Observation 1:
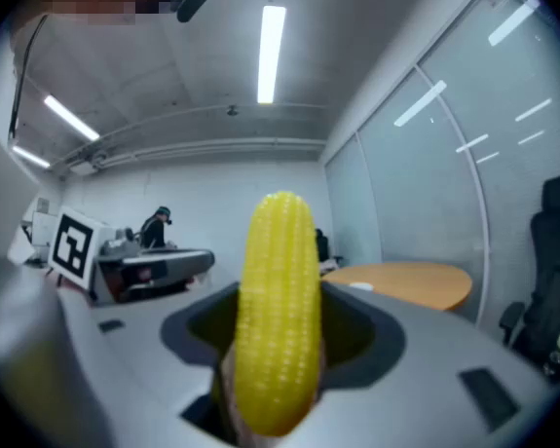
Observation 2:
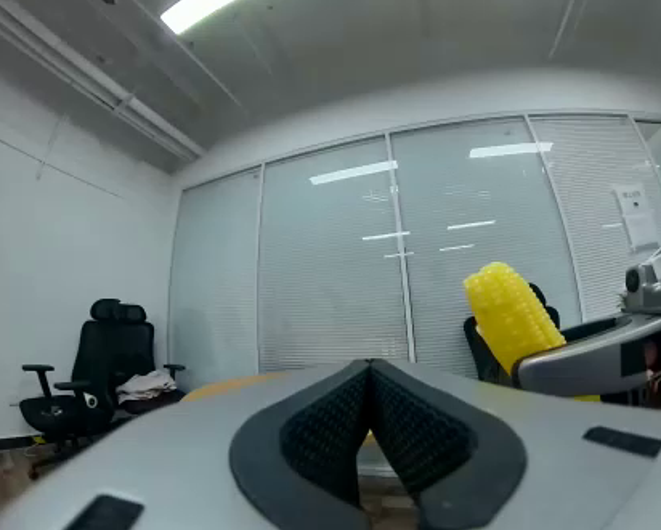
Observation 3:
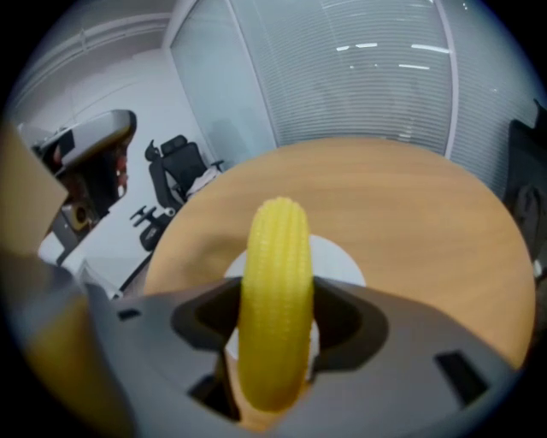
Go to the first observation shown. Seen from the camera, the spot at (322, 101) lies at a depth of 2.18 m.
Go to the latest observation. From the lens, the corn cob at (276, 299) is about 0.07 m away.
